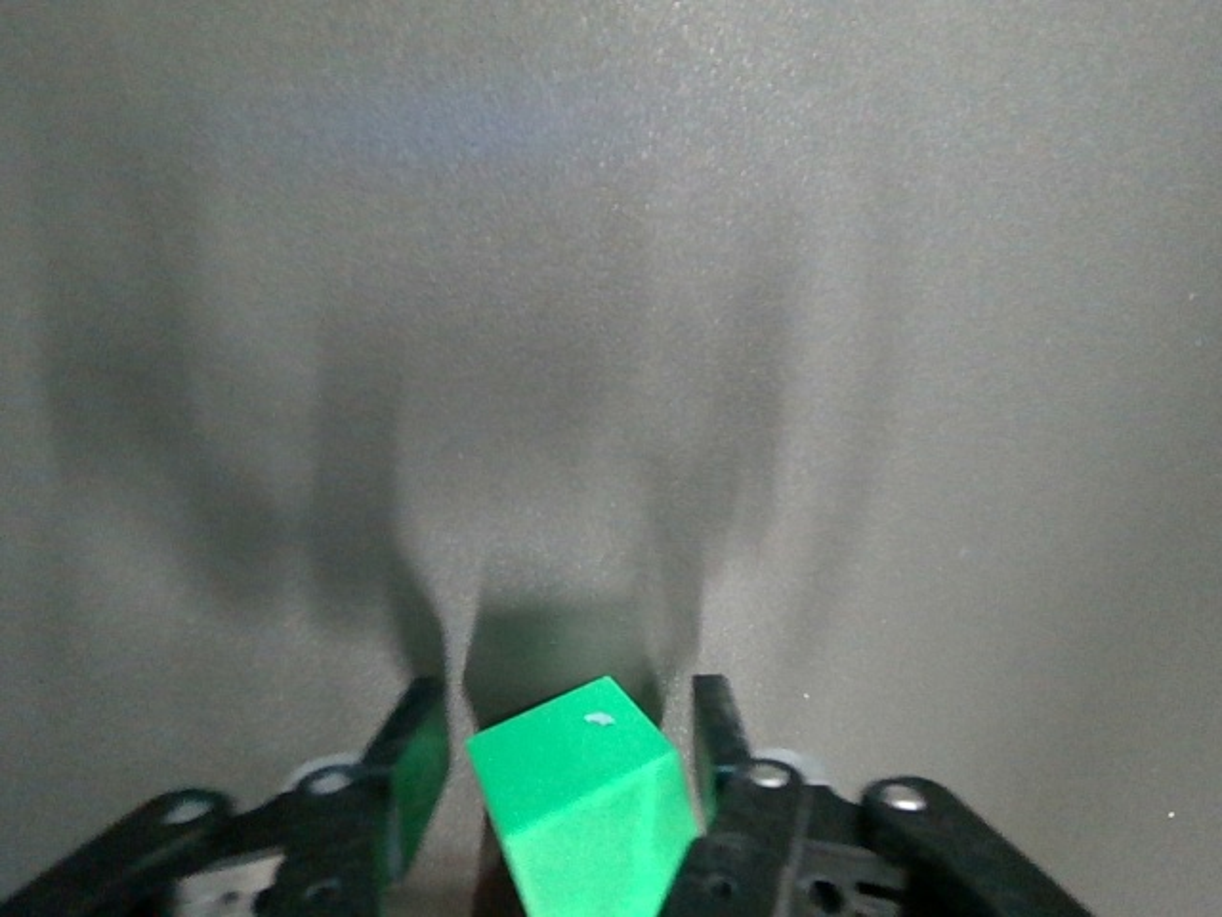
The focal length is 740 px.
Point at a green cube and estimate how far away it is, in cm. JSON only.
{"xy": [583, 784], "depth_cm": 13.2}
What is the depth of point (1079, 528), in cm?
17.4
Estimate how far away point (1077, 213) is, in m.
0.152
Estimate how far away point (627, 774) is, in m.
0.133
